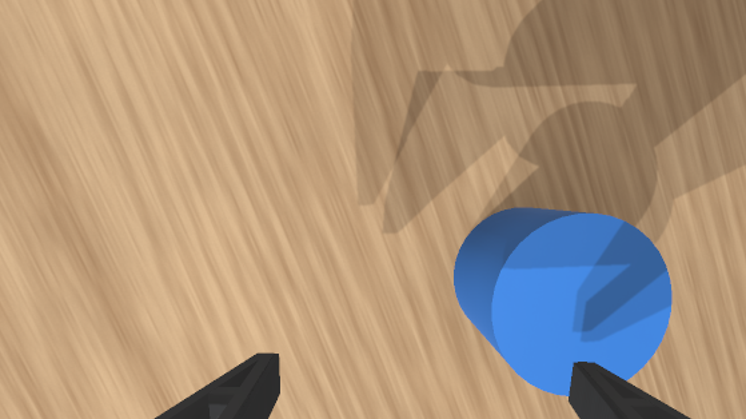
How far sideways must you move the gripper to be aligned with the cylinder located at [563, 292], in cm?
Right 5 centimetres.
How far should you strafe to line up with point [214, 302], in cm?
Left 9 centimetres.
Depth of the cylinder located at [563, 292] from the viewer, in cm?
Approx. 14 centimetres.
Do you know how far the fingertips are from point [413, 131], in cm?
Approx. 10 centimetres.
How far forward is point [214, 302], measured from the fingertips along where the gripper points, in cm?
Approx. 6 centimetres.
